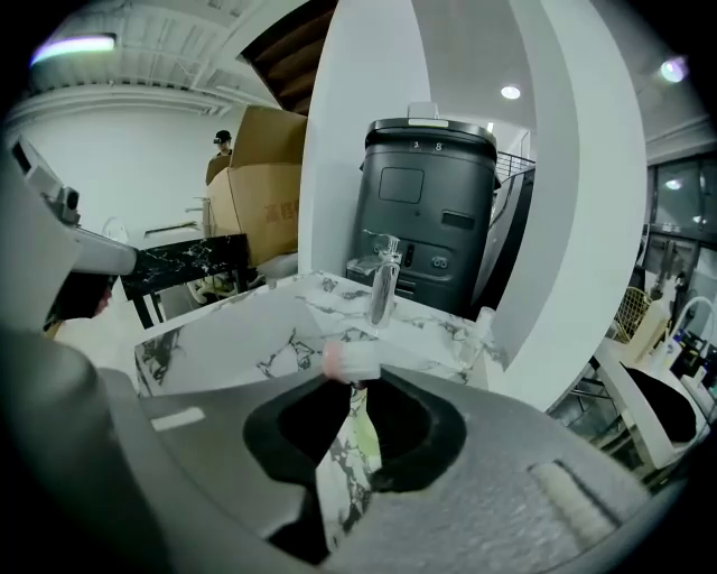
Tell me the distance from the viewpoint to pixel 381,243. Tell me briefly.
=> Pixel 381,243 has a depth from the camera of 25.0 inches.
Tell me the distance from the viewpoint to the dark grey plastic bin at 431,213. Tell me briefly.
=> The dark grey plastic bin at 431,213 has a depth from the camera of 20.7 inches.
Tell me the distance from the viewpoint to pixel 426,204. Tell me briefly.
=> Pixel 426,204 has a depth from the camera of 20.6 inches.
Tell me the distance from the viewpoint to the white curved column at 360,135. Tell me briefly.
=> The white curved column at 360,135 has a depth from the camera of 29.3 inches.
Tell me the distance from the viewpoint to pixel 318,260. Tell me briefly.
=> Pixel 318,260 has a depth from the camera of 31.8 inches.
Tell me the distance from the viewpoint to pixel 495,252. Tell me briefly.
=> Pixel 495,252 has a depth from the camera of 27.1 inches.
